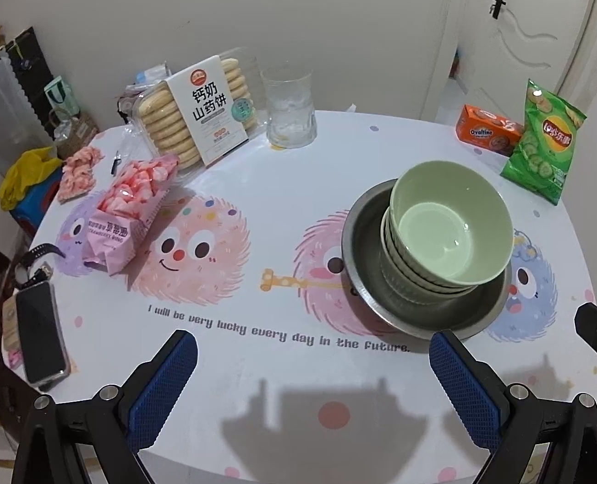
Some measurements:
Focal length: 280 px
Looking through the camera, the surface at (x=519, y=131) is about 0.358 m away.
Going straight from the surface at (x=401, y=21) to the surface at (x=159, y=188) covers 0.920 m.
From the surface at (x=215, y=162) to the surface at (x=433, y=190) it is 0.312 m.
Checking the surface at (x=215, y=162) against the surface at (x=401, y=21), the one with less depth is the surface at (x=215, y=162).
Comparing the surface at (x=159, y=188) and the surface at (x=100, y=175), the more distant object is the surface at (x=100, y=175).
